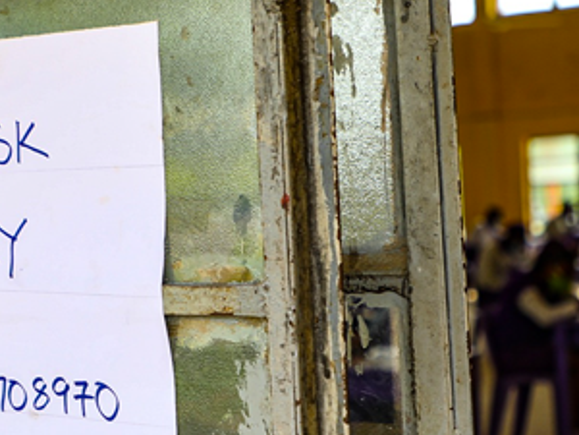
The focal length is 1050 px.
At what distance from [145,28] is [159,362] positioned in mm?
399

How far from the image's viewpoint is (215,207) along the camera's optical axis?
4.06ft

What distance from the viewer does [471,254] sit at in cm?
866

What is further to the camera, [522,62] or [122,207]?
[522,62]

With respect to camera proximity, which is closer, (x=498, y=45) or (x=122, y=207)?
(x=122, y=207)

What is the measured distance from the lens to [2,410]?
1342 millimetres

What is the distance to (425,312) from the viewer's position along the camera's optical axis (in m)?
1.28

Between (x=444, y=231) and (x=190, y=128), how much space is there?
33cm

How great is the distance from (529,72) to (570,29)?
69 cm

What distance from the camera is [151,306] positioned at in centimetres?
124

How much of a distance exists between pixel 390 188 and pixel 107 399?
43cm

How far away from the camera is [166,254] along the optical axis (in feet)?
4.11

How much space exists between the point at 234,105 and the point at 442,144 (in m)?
0.26

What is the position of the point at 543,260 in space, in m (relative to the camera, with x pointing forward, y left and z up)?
(4.67, -1.11, -0.19)

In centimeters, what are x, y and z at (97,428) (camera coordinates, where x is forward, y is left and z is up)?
(128, 24, -26)

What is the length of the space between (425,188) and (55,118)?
461 mm

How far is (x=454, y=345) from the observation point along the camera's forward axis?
1288mm

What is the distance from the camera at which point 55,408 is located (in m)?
1.31

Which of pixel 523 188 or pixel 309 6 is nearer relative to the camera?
pixel 309 6

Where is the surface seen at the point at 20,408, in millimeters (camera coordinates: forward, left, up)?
(1329, 345, -245)

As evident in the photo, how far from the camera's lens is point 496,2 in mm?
13222
